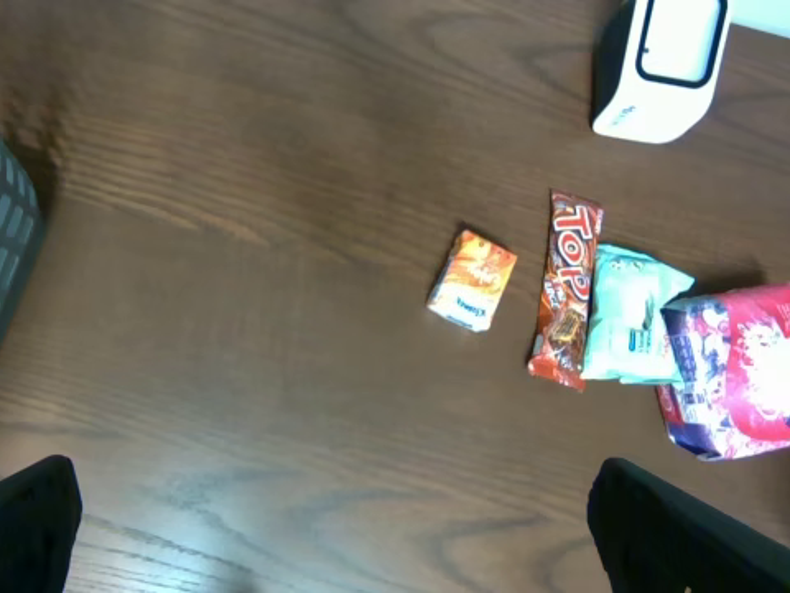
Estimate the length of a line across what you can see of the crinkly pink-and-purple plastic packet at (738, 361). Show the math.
Actual span ≈ 13.1 cm
Edge pixels: (724, 293), (757, 453)
Span in the image = sqrt((757 - 724)^2 + (453 - 293)^2) = 163 px
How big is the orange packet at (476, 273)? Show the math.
Actual span ≈ 7.7 cm
Edge pixels: (454, 322), (490, 243)
Span in the image = sqrt((490 - 454)^2 + (322 - 243)^2) = 87 px
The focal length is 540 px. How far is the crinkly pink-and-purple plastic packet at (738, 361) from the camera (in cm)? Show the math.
Depth = focal length * actual span / span in the image = 540 * 13.1 / 163 = 43.4 cm
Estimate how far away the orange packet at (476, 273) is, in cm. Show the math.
Depth = focal length * actual span / span in the image = 540 * 7.7 / 87 = 47.8 cm
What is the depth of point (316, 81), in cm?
50.5
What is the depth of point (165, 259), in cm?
46.4
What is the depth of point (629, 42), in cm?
46.1
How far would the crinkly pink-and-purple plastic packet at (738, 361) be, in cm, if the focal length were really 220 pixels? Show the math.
Depth = focal length * actual span / span in the image = 220 * 13.1 / 163 = 17.7 cm
